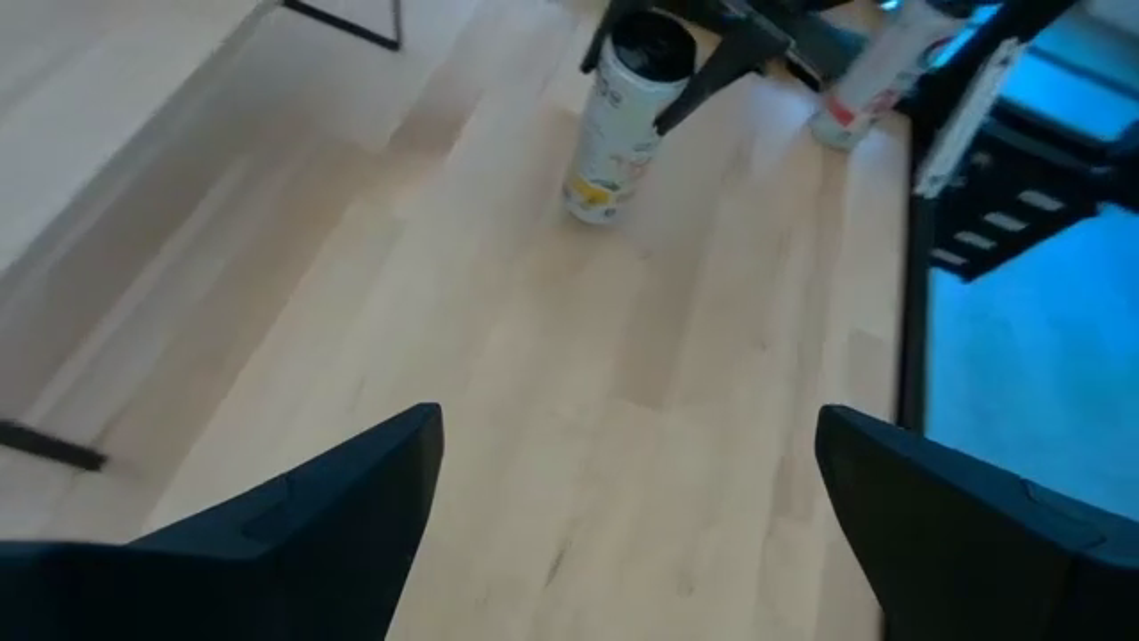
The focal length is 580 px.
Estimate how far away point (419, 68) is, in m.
0.512
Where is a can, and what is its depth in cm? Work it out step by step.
Location: (646, 64)
Edges: (588, 101), (660, 135)
Size in pixels = √((660 - 588)² + (135 - 101)²) = 80 px
Actual size ≈ 5.0 cm
Distance from the camera = focal length × actual size / size in pixels = 580 × 5.0 / 80 = 36.2 cm
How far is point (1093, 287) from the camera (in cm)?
181.6
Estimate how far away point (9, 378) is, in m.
0.346
